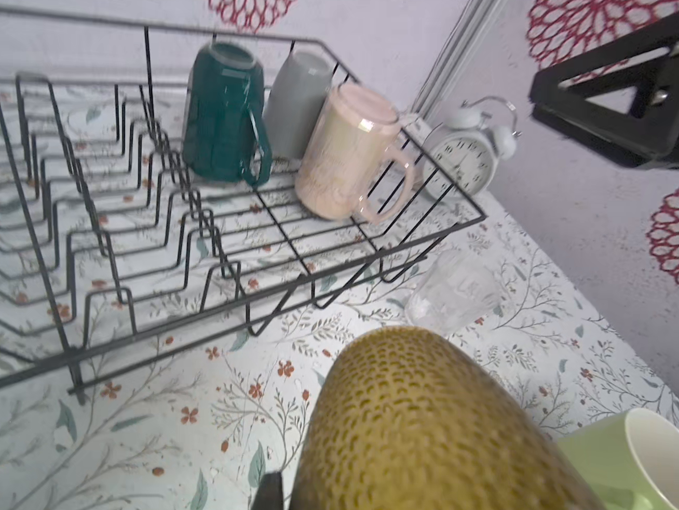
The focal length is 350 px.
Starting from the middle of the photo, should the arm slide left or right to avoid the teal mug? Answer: right
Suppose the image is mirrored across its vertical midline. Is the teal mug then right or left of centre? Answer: right
